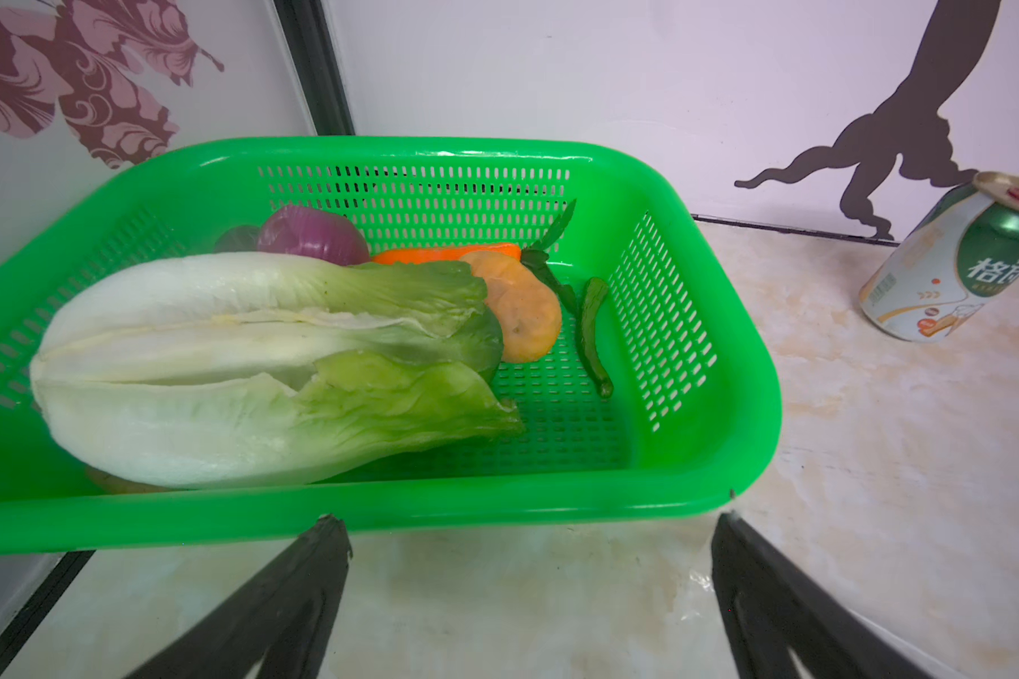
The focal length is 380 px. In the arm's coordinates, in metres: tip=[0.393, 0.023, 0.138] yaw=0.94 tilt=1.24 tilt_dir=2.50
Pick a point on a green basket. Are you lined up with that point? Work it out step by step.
Green basket: pixel (445, 152)
Going straight down, the gripper lands at: (512, 628)
Offset right in the image ≈ -0.058 m
Offset up in the image ≈ 0.271 m
Image right, in the arm's axes = (cos(yaw), sin(yaw)) = (cos(0.94), sin(0.94)) = (0.590, 0.808)
Image up, in the arm's axes = (-sin(yaw), cos(yaw)) = (-0.808, 0.590)
Move = offset right × image right + offset up × image up = -0.058 × (0.590, 0.808) + 0.271 × (-0.808, 0.590) = (-0.253, 0.113) m
New position = tip + move = (0.393, 0.023) + (-0.253, 0.113) = (0.140, 0.136) m
Length of the move = √((-0.253)² + 0.113²) = 0.277 m
Lined up (within 0.02 m)? 0.277 ≥ 0.02, so no
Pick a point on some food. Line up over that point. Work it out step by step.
Food: pixel (239, 364)
Going straight down, the gripper lands at: (512, 628)
Offset right in the image ≈ -0.104 m
Offset up in the image ≈ 0.060 m
Image right, in the arm's axes = (cos(yaw), sin(yaw)) = (cos(0.94), sin(0.94)) = (0.590, 0.808)
Image up, in the arm's axes = (-sin(yaw), cos(yaw)) = (-0.808, 0.590)
Move = offset right × image right + offset up × image up = -0.104 × (0.590, 0.808) + 0.060 × (-0.808, 0.590) = (-0.110, -0.049) m
New position = tip + move = (0.393, 0.023) + (-0.110, -0.049) = (0.283, -0.026) m
Length of the move = √((-0.110)² + (-0.049)²) = 0.120 m
Lined up to begin with (within 0.02 m)? 0.120 ≥ 0.02, so no
